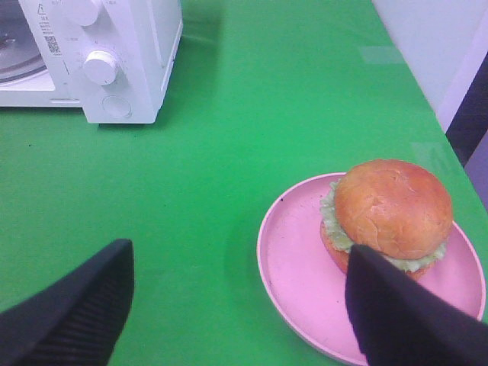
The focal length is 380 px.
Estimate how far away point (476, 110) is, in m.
1.277
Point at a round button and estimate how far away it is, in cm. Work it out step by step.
Pixel: (116, 106)
Opposite edges: (103, 106), (130, 106)
Apparent span = 130 - 103 = 27 px
Real span ≈ 3.5 cm
Depth = focal length · real span / apparent span = 380 · 3.5 / 27 = 49.3 cm
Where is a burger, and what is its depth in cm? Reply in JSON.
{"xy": [390, 206], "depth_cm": 31.9}
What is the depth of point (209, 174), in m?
0.474
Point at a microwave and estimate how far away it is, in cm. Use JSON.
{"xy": [99, 56], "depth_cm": 43.3}
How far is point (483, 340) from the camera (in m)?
0.072
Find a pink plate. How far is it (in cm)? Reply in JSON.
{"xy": [303, 282], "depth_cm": 37.2}
